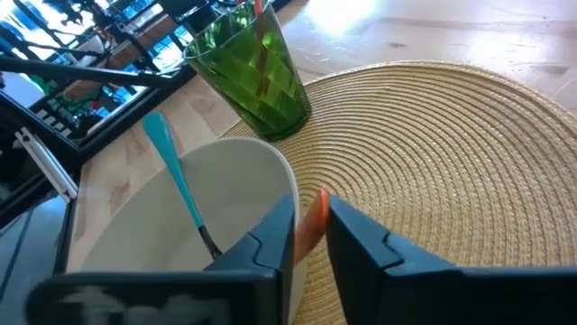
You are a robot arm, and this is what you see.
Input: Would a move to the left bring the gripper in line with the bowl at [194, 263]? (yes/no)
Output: yes
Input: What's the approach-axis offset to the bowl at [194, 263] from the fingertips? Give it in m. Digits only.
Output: 0.100
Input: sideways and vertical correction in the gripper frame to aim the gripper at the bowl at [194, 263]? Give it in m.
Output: left 0.087 / down 0.108
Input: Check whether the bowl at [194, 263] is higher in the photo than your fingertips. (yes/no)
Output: no
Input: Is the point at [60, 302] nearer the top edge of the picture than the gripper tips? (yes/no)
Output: no
